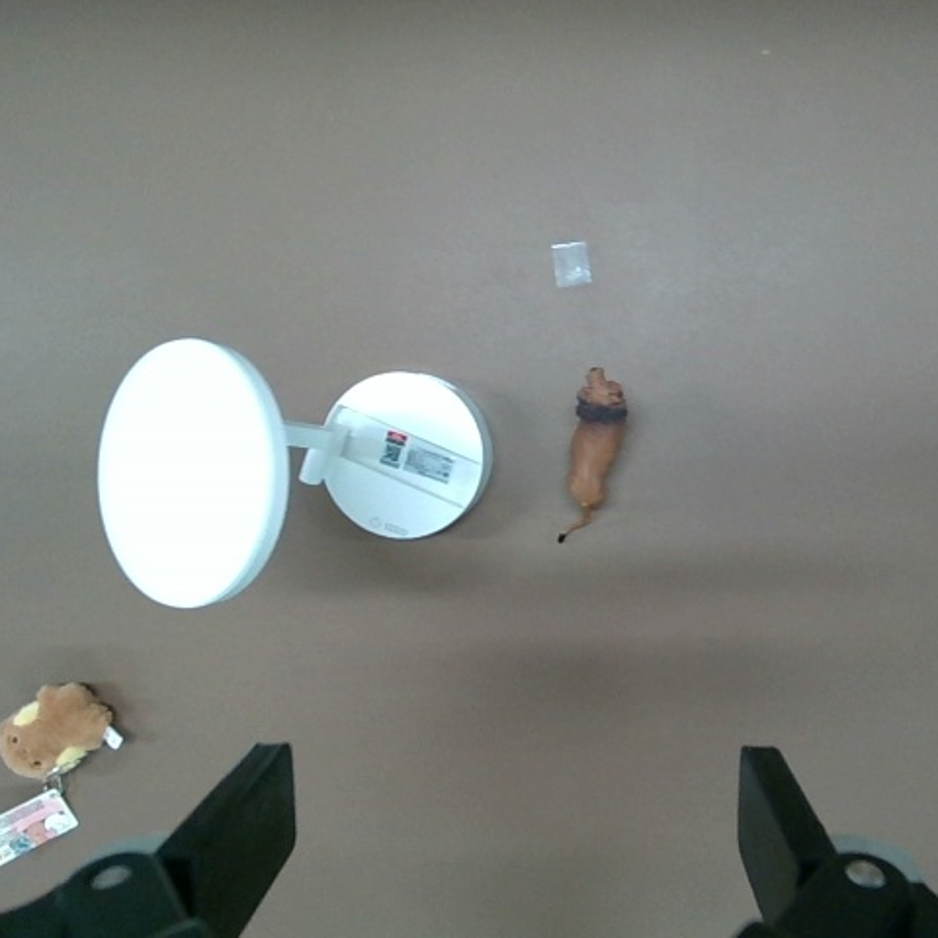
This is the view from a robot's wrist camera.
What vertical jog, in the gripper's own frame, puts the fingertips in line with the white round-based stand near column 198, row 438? up by 6.5 centimeters
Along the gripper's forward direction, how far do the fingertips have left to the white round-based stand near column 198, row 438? about 16.3 centimeters
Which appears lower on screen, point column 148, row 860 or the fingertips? point column 148, row 860
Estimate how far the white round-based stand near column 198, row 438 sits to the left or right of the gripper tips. left by 14.7 centimeters
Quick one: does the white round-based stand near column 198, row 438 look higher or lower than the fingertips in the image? higher
